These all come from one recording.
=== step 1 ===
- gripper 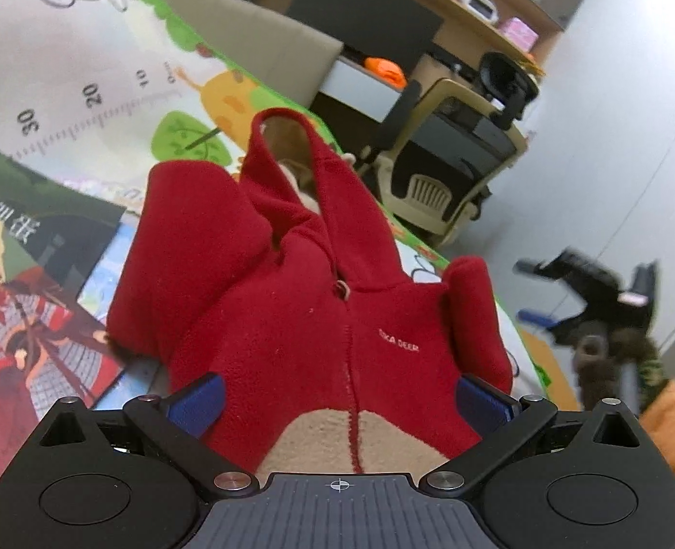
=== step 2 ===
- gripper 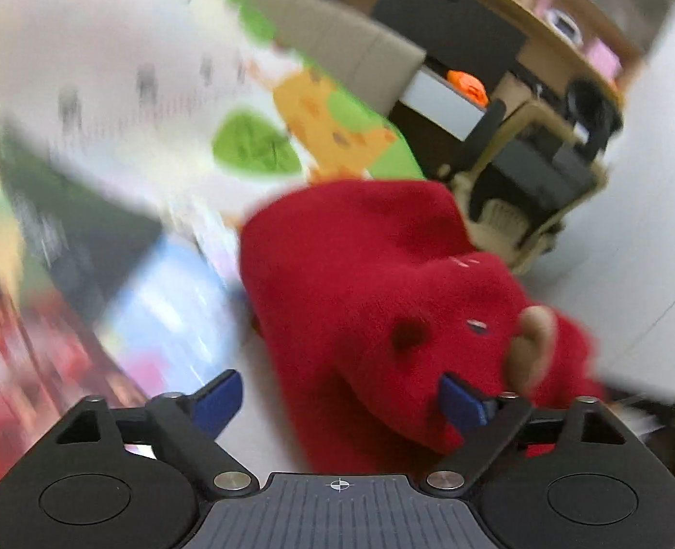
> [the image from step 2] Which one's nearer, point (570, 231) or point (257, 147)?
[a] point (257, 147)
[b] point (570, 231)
[a] point (257, 147)
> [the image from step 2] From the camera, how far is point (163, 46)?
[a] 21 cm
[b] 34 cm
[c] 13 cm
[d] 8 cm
[b] 34 cm
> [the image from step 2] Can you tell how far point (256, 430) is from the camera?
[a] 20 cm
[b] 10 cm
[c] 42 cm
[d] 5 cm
[a] 20 cm
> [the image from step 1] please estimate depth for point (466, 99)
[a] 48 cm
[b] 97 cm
[b] 97 cm
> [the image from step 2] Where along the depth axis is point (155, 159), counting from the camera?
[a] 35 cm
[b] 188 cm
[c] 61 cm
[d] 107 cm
[a] 35 cm
